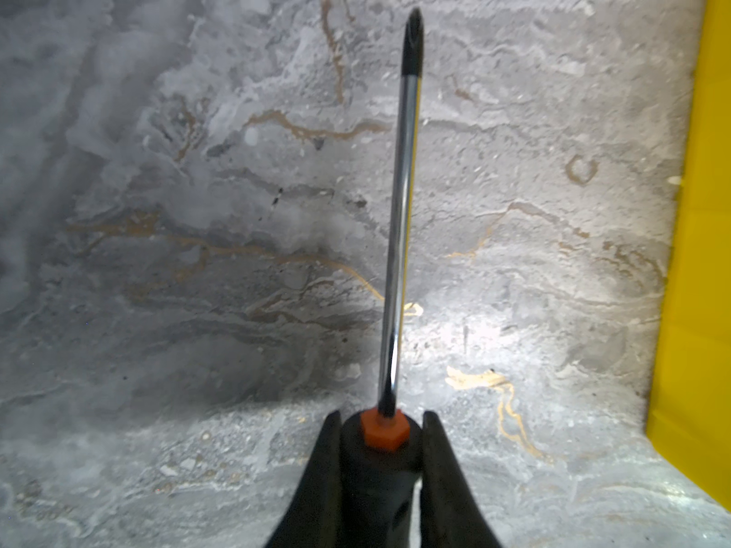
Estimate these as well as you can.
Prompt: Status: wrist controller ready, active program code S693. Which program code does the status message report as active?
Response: The active program code is S693.

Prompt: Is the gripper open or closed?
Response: The gripper is closed around a dark handle.

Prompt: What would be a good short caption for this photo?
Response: Screwdriver above a grey marbled surface

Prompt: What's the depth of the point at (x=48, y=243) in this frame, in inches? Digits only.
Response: 4.0

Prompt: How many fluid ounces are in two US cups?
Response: 16 fluid ounces

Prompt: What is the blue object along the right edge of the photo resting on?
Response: The object along the right edge is yellow, not blue, and it appears to be on a grey marbled surface.

